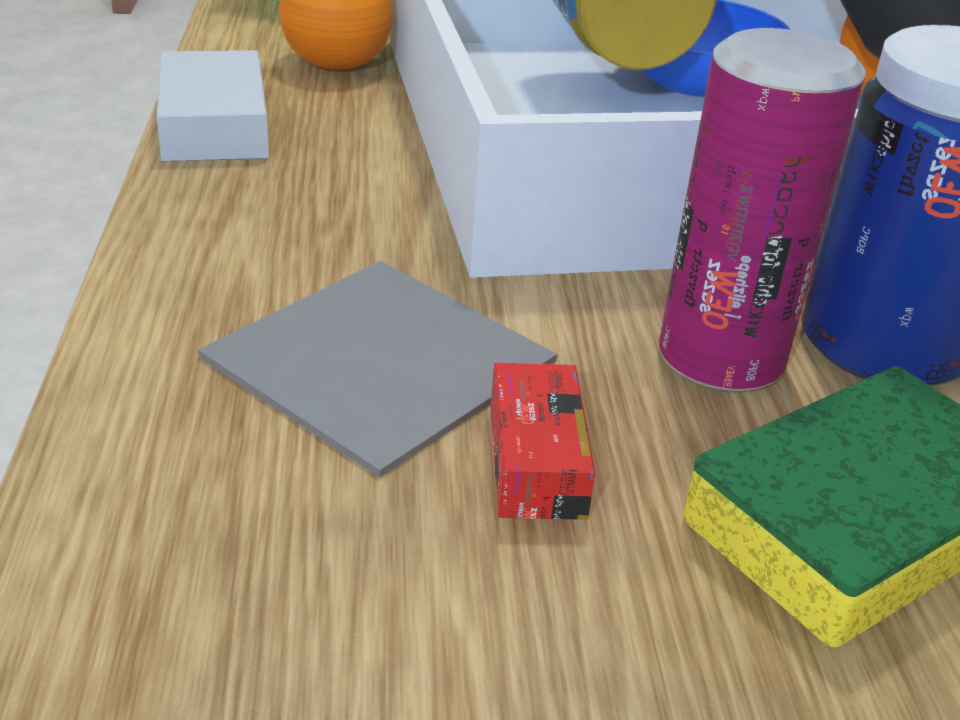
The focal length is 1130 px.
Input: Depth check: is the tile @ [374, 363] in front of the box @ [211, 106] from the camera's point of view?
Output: Yep.
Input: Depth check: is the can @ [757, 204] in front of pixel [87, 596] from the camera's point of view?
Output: Nope.
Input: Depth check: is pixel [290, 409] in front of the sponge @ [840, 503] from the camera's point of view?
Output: Nope.
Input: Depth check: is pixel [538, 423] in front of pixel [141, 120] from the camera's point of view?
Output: Yep.
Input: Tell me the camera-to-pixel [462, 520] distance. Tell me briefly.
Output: Measured from the camera, pixel [462, 520] is 0.387m away.
